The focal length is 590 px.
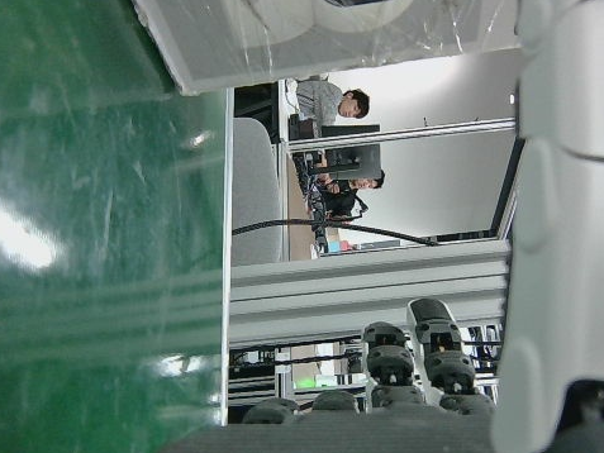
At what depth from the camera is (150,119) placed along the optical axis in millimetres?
246

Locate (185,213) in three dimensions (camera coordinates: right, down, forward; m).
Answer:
(-0.055, -0.006, 0.281)

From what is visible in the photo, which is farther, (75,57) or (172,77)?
(172,77)

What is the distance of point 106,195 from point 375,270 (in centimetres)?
29.7

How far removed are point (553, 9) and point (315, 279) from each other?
1.294ft

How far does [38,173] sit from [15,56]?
0.092 ft

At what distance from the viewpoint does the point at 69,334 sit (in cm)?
15.9

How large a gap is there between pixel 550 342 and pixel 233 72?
24.3 cm

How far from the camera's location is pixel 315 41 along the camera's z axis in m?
0.263

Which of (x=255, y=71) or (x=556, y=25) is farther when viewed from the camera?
(x=255, y=71)

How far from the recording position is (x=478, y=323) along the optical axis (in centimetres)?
44.9

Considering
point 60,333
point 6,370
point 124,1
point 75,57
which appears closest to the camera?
point 6,370

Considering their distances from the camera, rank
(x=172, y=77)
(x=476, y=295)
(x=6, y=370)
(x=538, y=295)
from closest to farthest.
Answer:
(x=538, y=295)
(x=6, y=370)
(x=172, y=77)
(x=476, y=295)

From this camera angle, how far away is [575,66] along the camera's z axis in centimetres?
7.0

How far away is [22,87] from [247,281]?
1.095 ft

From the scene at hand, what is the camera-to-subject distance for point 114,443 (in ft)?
0.590

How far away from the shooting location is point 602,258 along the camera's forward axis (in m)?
0.064

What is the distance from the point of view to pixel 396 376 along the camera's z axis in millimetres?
216

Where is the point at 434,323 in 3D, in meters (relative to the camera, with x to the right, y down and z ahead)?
(0.054, 0.039, 0.234)

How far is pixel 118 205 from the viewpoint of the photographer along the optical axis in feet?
0.661

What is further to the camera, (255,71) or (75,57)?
(255,71)

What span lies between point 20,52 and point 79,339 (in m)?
0.075

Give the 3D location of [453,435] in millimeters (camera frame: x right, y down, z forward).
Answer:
(24, 33, 89)
